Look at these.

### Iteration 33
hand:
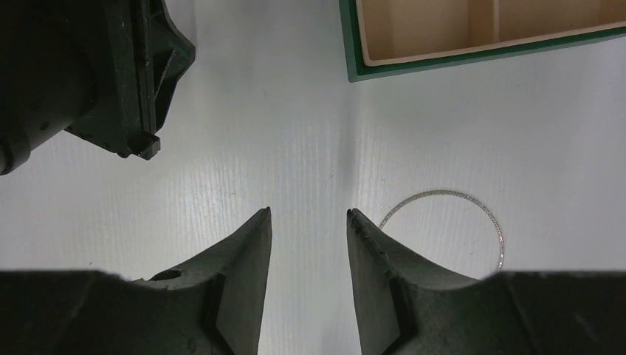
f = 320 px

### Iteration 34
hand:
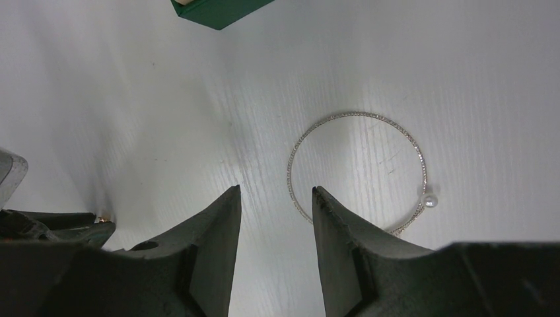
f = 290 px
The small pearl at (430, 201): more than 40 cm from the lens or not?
No
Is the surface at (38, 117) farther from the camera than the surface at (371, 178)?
Yes
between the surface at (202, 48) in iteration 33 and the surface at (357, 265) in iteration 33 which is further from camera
surface at (202, 48) in iteration 33
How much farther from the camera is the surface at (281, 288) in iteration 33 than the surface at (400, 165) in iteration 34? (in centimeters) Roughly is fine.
5
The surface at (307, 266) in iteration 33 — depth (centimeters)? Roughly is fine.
26
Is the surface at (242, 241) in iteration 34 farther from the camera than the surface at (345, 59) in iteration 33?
Yes
